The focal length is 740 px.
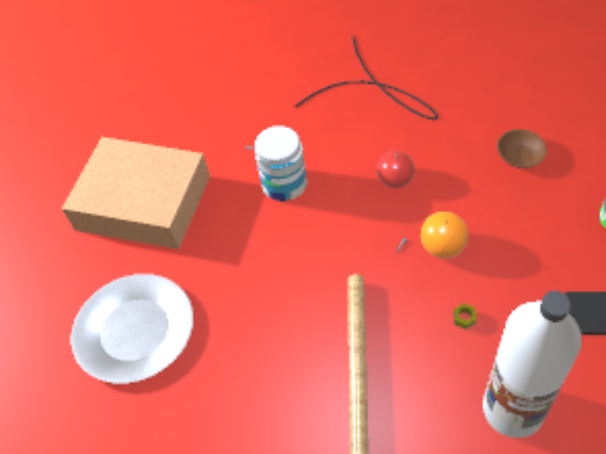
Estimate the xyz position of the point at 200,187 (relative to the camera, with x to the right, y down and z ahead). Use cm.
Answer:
(-17.2, -6.7, 127.5)

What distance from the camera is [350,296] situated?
3.709ft

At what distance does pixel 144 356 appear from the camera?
1.13 m

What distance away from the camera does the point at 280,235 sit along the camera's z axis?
123.1 cm

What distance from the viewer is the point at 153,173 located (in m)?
1.24

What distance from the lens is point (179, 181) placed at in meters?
1.23

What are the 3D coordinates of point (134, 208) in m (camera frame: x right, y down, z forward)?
(-0.265, -0.030, 1.206)

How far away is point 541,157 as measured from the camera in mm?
1256

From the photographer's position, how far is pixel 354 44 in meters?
1.47

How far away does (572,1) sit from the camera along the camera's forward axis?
1498 mm

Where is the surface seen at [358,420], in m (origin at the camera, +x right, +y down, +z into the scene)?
(0.077, 0.263, 1.019)

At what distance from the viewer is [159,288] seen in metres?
1.18
